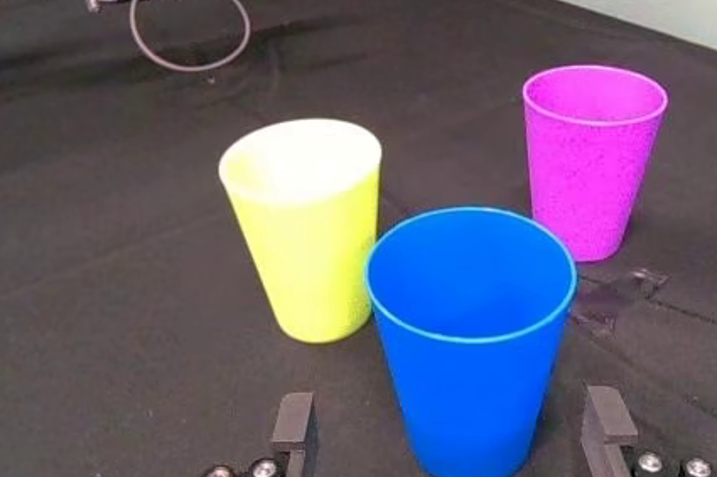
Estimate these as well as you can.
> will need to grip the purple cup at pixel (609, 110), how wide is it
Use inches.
Somewhere near 2.0 in.
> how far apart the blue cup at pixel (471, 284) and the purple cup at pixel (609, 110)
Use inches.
Best guess: 5.6 in.
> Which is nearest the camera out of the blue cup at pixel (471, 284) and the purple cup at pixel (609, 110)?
It's the blue cup.
